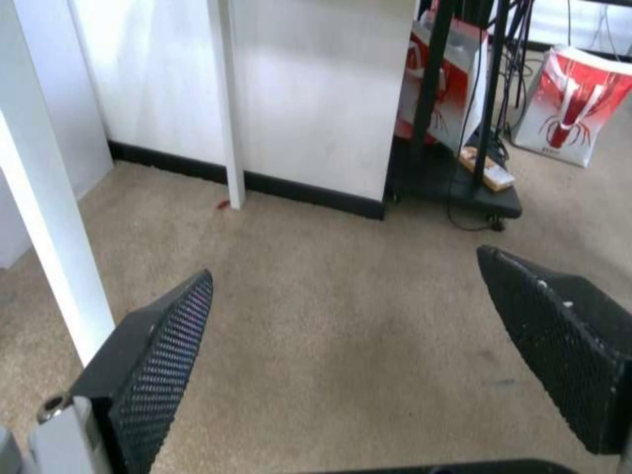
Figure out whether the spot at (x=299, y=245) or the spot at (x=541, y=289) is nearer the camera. the spot at (x=541, y=289)
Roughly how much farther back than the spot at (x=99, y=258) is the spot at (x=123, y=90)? ~0.147 meters
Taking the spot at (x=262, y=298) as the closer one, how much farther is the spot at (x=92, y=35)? ~0.118 meters
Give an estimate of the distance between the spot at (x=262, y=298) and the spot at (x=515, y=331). ~0.686 meters
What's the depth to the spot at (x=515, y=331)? ~0.098 meters
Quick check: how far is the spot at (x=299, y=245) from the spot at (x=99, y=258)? ~0.504 meters
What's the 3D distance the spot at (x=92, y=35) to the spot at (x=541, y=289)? ~1.130 meters
